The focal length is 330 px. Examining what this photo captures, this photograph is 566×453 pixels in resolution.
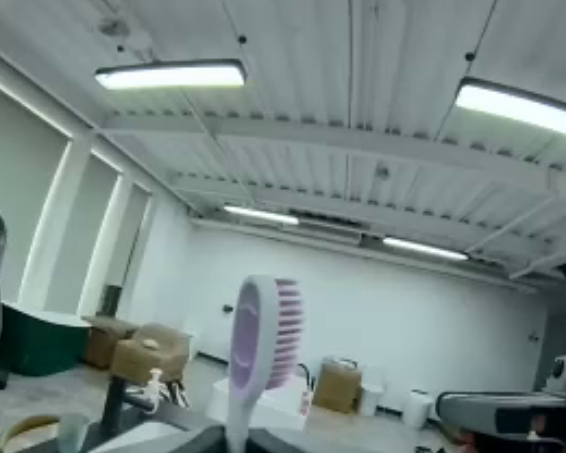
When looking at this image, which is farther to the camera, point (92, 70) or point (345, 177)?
point (345, 177)

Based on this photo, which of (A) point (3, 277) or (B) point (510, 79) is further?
(A) point (3, 277)

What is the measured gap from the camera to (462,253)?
13.869 feet

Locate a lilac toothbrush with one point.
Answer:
(255, 362)

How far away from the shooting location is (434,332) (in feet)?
16.270

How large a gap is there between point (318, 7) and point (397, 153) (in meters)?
1.345

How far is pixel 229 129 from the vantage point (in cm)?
299.1

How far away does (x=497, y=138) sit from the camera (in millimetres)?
2402

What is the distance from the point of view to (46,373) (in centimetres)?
241.3

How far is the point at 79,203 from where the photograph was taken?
11.451 ft

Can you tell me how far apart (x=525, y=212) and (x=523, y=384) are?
3.378m

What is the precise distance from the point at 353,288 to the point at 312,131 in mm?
3106

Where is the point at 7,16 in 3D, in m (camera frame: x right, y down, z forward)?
(-2.025, -1.738, 1.825)

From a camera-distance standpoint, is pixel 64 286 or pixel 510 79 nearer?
pixel 510 79

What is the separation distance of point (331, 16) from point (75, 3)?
5.522 feet

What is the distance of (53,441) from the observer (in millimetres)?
597

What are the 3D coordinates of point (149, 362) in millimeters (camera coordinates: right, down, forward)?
(-1335, 1372, 2938)

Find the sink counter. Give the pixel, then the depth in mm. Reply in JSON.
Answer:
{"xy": [99, 432], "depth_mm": 743}

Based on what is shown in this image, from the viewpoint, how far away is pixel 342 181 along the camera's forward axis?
3.924 metres
